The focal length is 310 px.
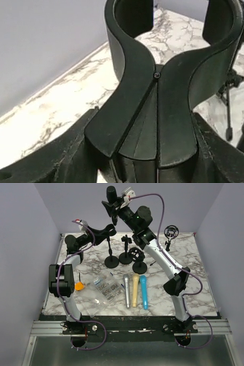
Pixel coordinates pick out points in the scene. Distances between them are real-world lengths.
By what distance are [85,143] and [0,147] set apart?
0.413 meters

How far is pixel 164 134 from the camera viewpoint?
115 millimetres

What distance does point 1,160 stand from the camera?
470 mm

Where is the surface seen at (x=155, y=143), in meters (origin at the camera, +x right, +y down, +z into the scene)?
(0.012, 0.019, 0.114)

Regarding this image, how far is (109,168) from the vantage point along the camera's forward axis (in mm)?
120

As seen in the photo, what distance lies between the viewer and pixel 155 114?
123mm

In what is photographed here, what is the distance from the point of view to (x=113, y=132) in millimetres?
118

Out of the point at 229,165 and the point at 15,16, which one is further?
the point at 15,16

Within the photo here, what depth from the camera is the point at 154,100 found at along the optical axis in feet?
0.417

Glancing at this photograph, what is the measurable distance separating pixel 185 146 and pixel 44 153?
0.048 metres

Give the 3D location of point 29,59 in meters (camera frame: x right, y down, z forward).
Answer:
(-0.155, -0.055, 0.548)

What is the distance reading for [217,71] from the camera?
0.144 metres

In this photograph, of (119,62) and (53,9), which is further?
(53,9)

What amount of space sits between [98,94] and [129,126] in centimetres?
47.6

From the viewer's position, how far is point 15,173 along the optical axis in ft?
0.271

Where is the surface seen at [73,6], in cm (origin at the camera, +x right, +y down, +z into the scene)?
(-8.8, -15.9, 59.4)

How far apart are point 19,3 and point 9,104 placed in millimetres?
171

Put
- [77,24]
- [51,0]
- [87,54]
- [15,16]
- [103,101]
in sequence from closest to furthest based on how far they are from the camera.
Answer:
[15,16] → [51,0] → [103,101] → [77,24] → [87,54]

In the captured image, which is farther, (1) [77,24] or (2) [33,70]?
(1) [77,24]

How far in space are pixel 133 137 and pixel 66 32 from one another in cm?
51.7

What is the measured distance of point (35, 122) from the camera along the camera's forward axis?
53.1 cm

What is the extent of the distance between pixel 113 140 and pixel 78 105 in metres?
0.456

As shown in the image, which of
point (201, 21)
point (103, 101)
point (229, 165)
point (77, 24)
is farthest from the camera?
point (201, 21)
